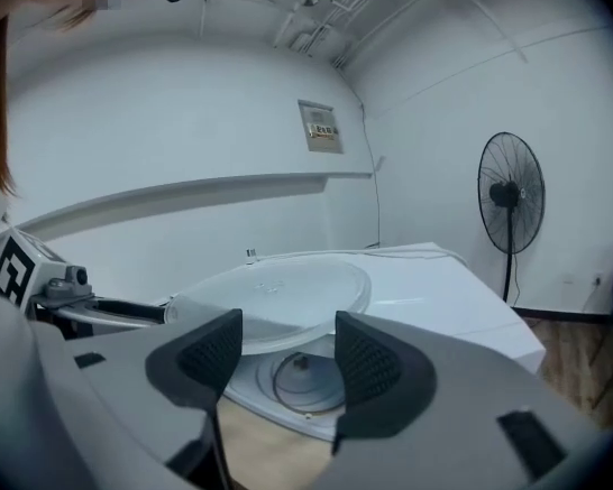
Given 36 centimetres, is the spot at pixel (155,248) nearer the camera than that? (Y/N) N
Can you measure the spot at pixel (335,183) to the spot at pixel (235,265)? 1.150 metres
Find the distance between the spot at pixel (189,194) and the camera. 0.998 metres
